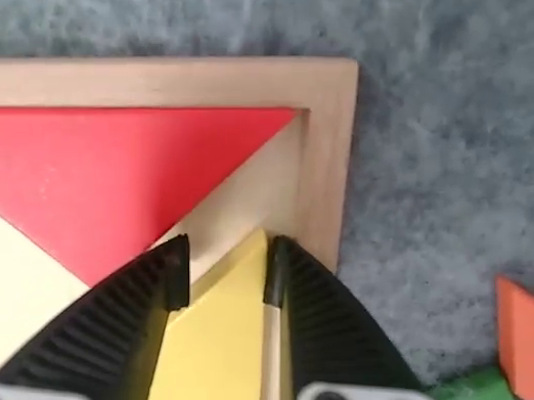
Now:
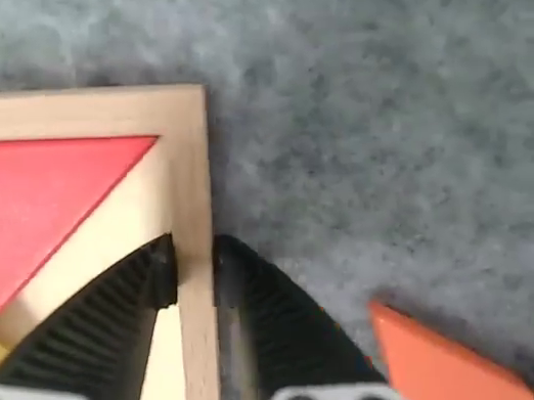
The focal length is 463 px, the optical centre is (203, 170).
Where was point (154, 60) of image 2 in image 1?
[335, 13]
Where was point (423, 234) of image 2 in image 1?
out of view
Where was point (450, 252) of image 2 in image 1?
out of view
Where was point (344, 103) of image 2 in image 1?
[520, 74]
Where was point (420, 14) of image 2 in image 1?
out of view
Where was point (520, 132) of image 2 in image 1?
out of view
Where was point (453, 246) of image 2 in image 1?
out of view
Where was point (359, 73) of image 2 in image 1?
out of view
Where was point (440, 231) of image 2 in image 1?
out of view
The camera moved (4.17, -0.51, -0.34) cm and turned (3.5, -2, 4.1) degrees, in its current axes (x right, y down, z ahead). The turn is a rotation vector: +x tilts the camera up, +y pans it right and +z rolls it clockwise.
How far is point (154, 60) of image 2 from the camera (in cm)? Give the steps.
Same point in image 1: (335, 13)
Lens distortion: small
Corrected for the turn = (335, 13) rotated by (-3.5, 2, -4.1) degrees = (339, 33)
Parallax in x = 339 - 154 = 185 px
Pixels from centre = 339 - 203 = 136 px
Depth = (focal length * move right - pixels from centre * move ahead) / parallax = (463 * 4.17 - 136 * (-0.34)) / 185 = (1930.71 - (-46.24)) / 185 = 1976.95 / 185 = 10.7 cm
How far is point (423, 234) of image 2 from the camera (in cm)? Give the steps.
Same point in image 1: out of view, so can't triangulate
Depth: about 11.8 cm
